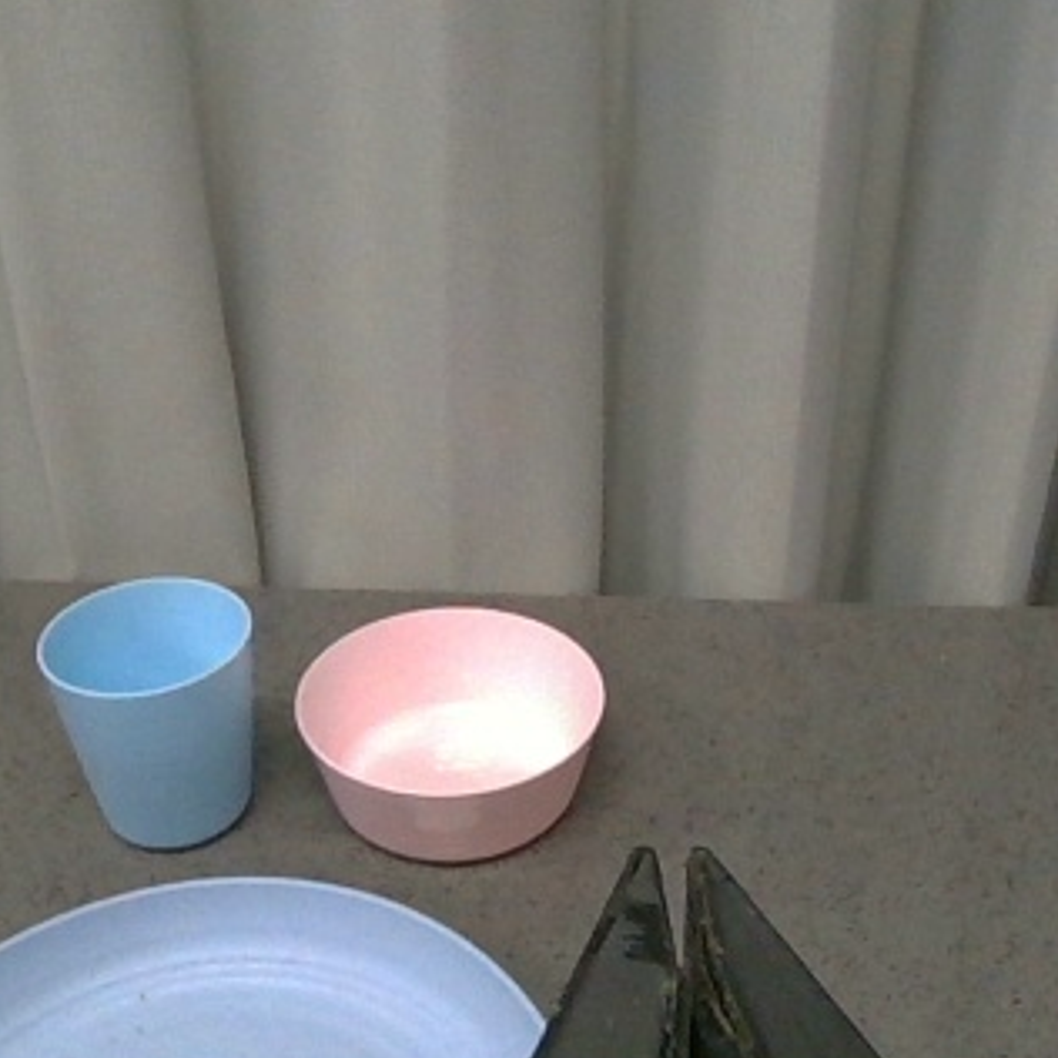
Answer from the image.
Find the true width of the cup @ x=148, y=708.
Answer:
68 mm
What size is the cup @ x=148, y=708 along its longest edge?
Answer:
103 mm
